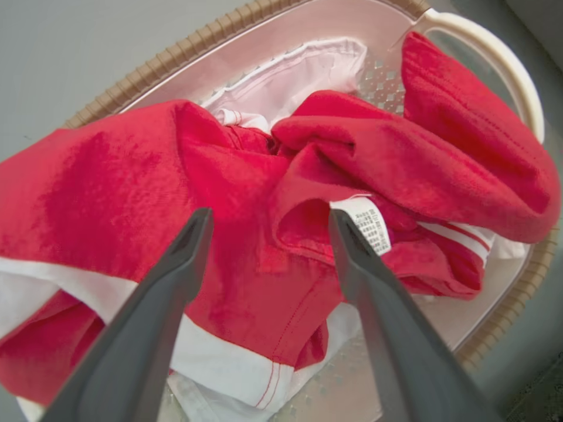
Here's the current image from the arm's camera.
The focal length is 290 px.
<question>How far off is the spot at pixel (63,119) from whoever took this picture in cm?</question>
<answer>27.3 centimetres</answer>
<question>The white label — depth in cm?</question>
<answer>14.1 centimetres</answer>
<question>Tell me how far into the scene the red clothes at (122,187) sits, measured from the camera. Measure in cm.</question>
<answer>12.6 centimetres</answer>
